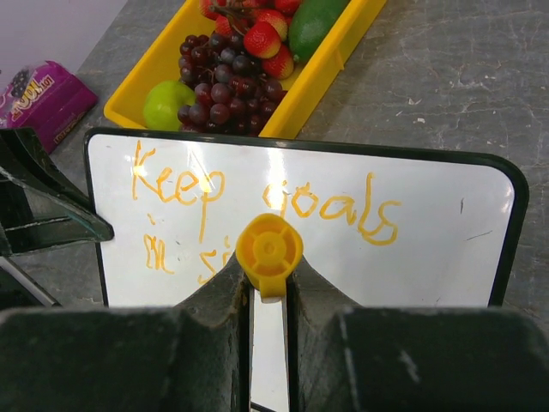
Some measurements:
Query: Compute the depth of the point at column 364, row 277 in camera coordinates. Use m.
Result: 0.197 meters.
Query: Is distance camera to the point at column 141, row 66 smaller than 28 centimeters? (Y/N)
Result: N.
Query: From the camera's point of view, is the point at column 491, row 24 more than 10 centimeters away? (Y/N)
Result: Y.
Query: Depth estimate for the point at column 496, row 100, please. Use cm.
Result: 31.4 centimeters.
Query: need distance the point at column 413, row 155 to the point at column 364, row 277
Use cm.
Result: 7.4 centimeters.
